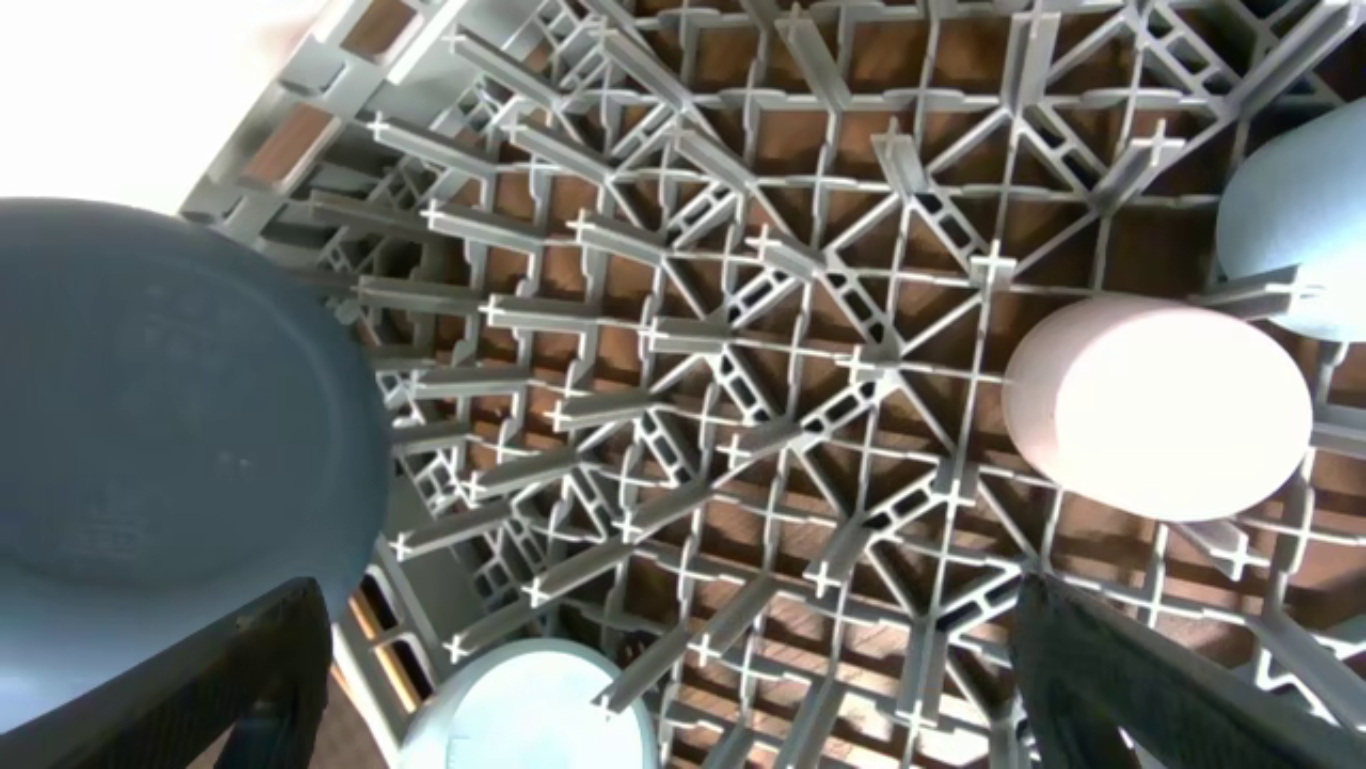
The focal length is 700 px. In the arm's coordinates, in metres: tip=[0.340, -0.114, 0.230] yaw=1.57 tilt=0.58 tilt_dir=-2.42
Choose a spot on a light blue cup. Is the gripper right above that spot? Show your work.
Light blue cup: pixel (1292, 206)
Where the gripper would land: (880, 462)
Error right in the picture ~ 0.124 m
Error up in the picture ~ 0.088 m
Picture right, in the arm's axes = (cos(yaw), sin(yaw)) = (cos(1.57), sin(1.57)) = (0.001, 1.000)
Picture up, in the arm's axes = (-sin(yaw), cos(yaw)) = (-1.000, 0.001)
Move = error right * picture right + error up * picture up = 0.124 * (0.001, 1.000) + 0.088 * (-1.000, 0.001) = (-0.088, 0.124) m
Target = tip + move = (0.340, -0.114) + (-0.088, 0.124) = (0.252, 0.010) m
Distance to move = sqrt((-0.088)**2 + 0.124**2) = 0.152 m
Lined up (within 0.02 m)? 0.152 >= 0.02, so no
